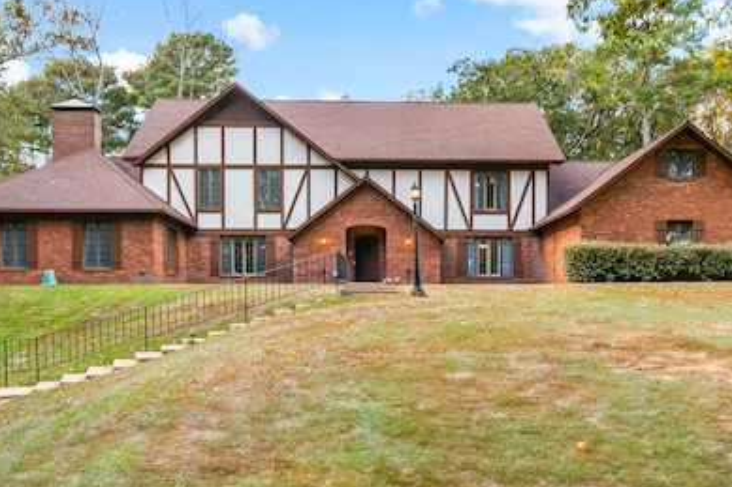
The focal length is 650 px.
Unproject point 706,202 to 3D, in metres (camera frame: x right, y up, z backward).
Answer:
(12.34, 1.47, -23.40)

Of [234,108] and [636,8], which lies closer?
[636,8]

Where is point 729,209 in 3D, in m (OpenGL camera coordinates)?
(13.15, 1.20, -23.34)

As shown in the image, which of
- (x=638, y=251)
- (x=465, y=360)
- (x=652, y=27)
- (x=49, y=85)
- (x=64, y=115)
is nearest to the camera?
(x=465, y=360)

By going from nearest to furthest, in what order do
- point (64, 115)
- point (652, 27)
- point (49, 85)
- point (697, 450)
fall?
point (697, 450) < point (652, 27) < point (64, 115) < point (49, 85)

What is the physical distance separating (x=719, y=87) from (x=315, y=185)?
26.6 metres

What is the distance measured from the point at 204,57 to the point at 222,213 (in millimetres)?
26501

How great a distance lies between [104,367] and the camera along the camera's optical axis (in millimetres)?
12558

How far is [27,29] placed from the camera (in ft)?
105

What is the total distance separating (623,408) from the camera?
6355 millimetres

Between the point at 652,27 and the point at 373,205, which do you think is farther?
the point at 373,205

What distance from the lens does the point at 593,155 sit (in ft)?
141

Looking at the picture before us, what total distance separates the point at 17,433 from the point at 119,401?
1292mm

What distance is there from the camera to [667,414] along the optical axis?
614cm

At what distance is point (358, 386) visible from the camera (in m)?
7.69

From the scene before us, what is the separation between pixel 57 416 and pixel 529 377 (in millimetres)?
6110

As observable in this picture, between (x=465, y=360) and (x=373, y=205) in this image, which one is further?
(x=373, y=205)

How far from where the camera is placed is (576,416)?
6.23 metres

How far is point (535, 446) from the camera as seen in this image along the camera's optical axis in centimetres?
554

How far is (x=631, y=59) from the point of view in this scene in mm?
39971

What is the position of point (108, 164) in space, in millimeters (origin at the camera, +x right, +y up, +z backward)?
(-10383, 3119, -27029)

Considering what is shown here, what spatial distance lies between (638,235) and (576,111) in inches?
831

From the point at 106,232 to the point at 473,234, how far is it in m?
14.7
